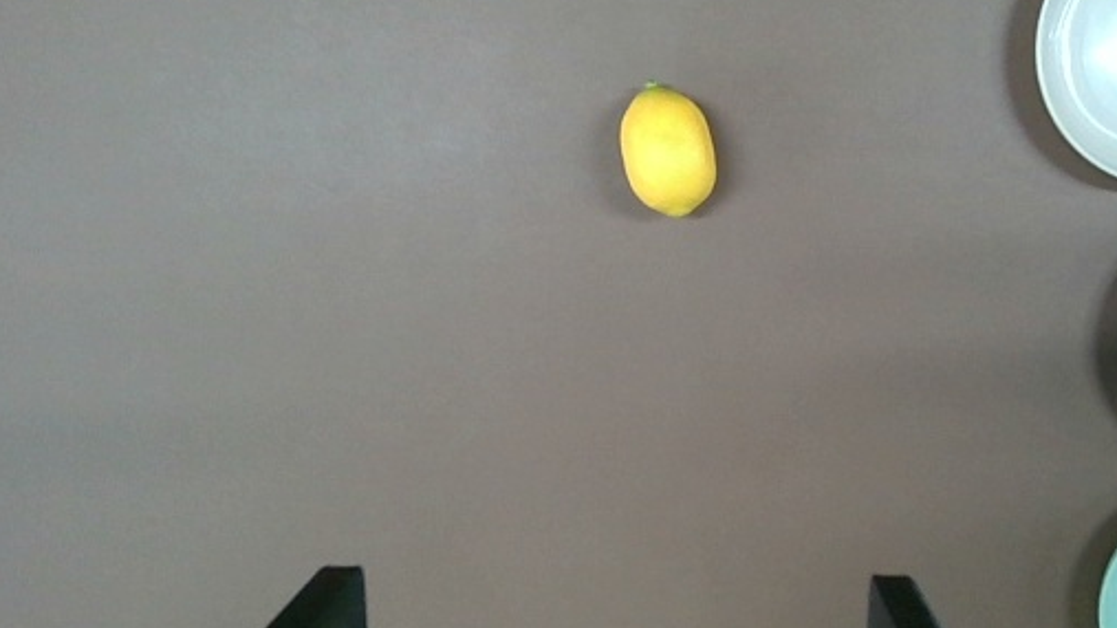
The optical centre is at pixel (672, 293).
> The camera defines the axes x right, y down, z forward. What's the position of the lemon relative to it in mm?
[-2, -96, 557]
